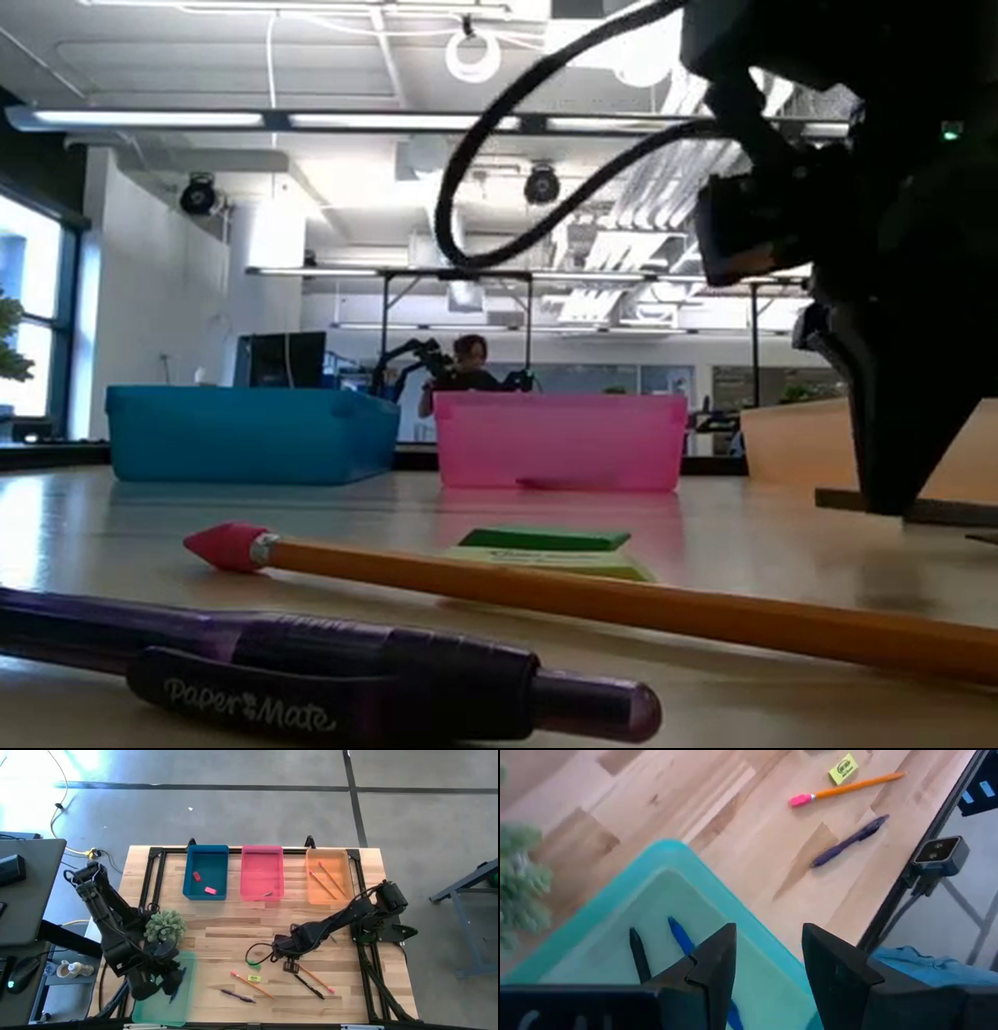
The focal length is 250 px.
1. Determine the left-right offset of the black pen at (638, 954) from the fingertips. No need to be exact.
Left 11 cm
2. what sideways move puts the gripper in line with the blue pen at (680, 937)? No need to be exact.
Left 8 cm
